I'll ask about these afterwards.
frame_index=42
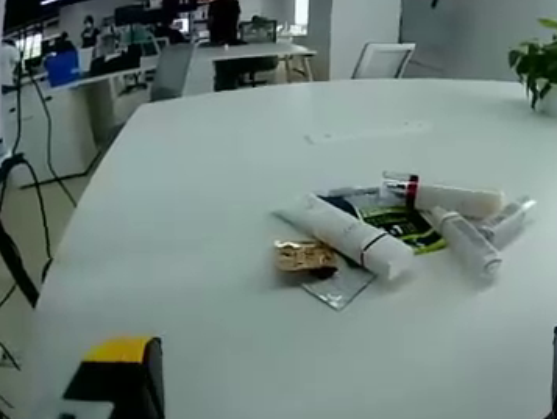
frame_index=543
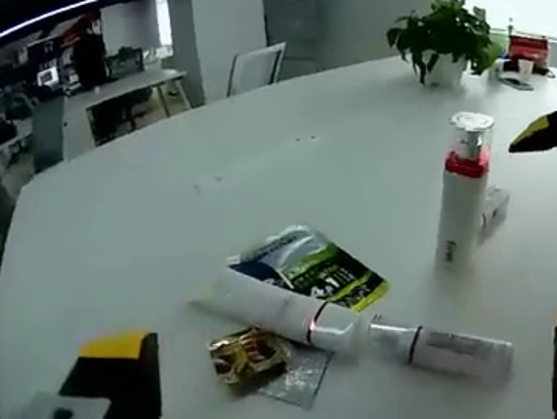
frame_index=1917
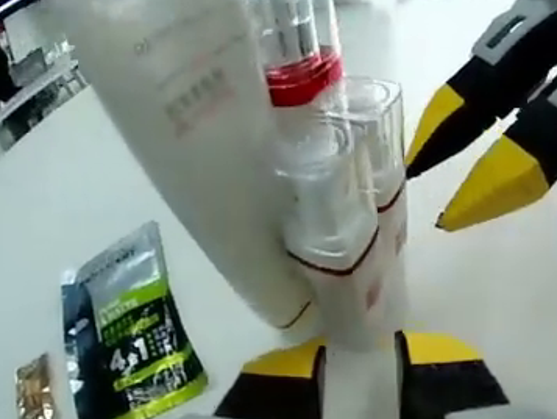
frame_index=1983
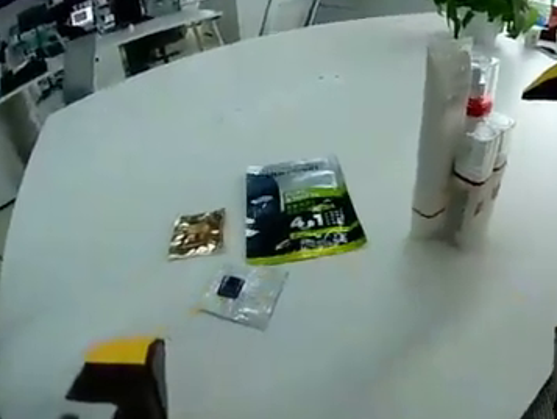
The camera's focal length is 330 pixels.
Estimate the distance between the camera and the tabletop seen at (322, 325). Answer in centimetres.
~25.1 centimeters
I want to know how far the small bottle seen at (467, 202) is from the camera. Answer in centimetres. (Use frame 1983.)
~24.0 centimeters
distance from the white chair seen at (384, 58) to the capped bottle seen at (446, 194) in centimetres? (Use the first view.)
~116.4 centimeters
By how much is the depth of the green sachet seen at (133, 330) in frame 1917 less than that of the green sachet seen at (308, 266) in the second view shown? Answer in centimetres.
15.6 centimeters
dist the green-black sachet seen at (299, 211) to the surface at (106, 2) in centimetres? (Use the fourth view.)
~497.1 centimeters
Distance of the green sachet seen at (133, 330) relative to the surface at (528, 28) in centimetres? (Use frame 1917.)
~29.4 centimeters
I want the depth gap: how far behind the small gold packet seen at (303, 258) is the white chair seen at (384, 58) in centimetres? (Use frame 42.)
~96.9 centimeters
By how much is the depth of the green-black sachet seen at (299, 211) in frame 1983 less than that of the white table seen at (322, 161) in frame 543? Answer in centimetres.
23.3 centimeters
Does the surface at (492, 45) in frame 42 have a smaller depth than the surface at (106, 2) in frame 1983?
yes
